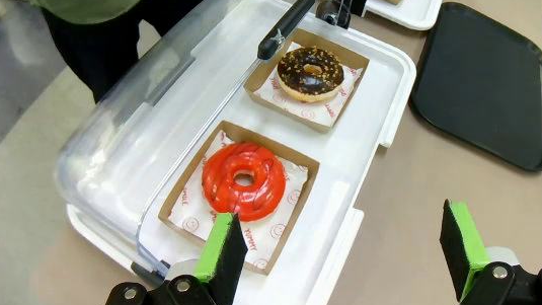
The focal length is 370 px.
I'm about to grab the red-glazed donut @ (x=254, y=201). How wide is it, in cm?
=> About 9.2 centimetres
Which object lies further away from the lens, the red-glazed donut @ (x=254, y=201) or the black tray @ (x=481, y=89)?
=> The black tray
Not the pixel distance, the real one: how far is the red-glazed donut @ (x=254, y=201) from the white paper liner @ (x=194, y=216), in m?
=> About 0.073 metres
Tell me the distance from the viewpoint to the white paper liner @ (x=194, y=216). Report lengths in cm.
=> About 38.3 centimetres
